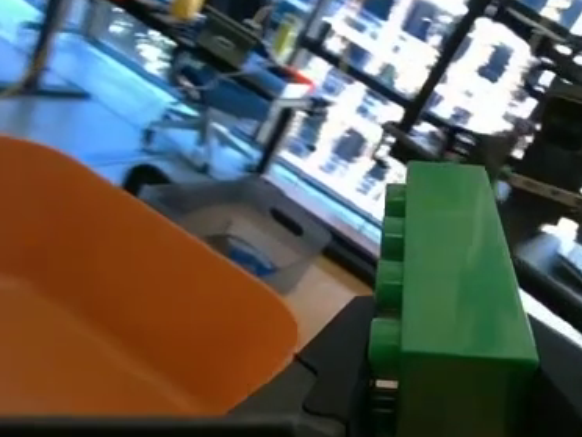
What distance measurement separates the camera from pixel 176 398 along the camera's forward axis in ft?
1.362

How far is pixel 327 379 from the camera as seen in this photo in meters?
0.068

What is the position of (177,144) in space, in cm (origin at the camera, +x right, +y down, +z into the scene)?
(-68.4, -45.4, 331.2)

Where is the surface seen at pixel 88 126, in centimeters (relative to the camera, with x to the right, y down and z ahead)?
(-108.8, -50.3, 299.9)

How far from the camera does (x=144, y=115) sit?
11.355ft

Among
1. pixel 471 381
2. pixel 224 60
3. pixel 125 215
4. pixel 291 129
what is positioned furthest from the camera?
pixel 291 129

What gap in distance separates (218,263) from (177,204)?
9.52 inches

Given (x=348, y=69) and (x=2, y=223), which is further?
(x=348, y=69)

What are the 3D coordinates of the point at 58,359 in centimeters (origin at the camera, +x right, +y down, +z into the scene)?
(-17.2, 10.7, 41.1)

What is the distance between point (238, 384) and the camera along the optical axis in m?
0.395

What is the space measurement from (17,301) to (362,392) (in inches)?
17.09

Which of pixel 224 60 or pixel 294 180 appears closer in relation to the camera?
pixel 224 60

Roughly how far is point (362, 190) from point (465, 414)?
3507 millimetres

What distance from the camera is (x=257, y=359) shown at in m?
0.380

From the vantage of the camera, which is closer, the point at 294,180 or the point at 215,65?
the point at 215,65

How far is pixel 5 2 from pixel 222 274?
431.3cm

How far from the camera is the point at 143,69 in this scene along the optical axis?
12.823ft

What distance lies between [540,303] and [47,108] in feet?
9.129

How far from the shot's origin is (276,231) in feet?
2.221

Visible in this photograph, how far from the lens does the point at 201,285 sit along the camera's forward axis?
401mm

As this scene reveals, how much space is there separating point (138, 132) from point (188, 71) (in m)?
0.482

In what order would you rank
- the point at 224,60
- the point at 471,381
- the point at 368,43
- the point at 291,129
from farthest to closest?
1. the point at 368,43
2. the point at 291,129
3. the point at 224,60
4. the point at 471,381

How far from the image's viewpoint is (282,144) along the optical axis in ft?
8.136
